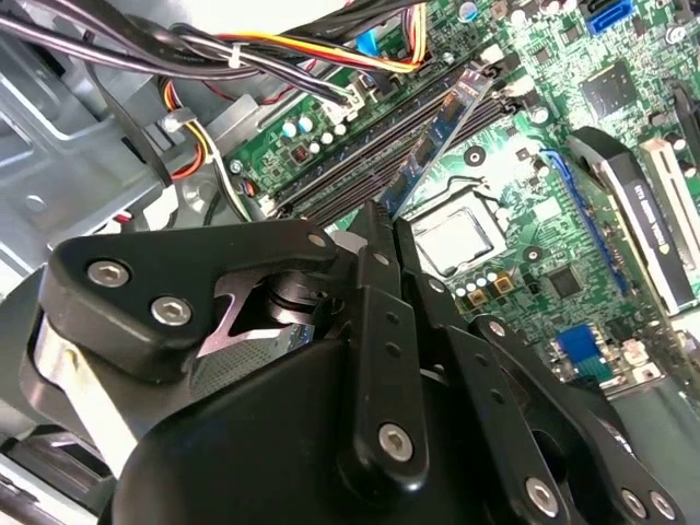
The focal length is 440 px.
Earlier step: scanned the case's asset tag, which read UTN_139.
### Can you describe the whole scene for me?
A black robotic gripper is holding a blue memory stick over a green motherboard inside an open metal computer case. The board has long black memory slots, a square silver processor in its socket and a black card on the right. Bundles of black, yellow, red and white cables run across the upper left.

### Does the camera see the surface at 698,270 at a greater distance than the surface at 266,482? (Y/N)
Y

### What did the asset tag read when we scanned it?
The asset tag read UTN_139.

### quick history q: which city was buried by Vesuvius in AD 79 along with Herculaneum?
Pompeii was buried along with Herculaneum.

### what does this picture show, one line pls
It shows a black gripper holding a memory module above a green motherboard in an open PC case.

